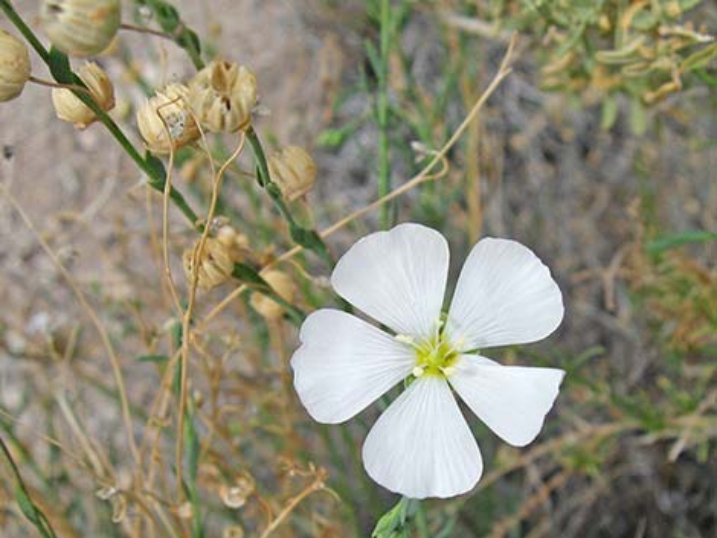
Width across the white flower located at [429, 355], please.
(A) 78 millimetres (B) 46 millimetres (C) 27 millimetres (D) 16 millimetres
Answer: (C)
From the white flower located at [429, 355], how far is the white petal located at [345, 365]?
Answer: 10 millimetres
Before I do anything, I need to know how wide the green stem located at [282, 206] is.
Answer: 1 millimetre
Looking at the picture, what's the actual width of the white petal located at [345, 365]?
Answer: 11 millimetres
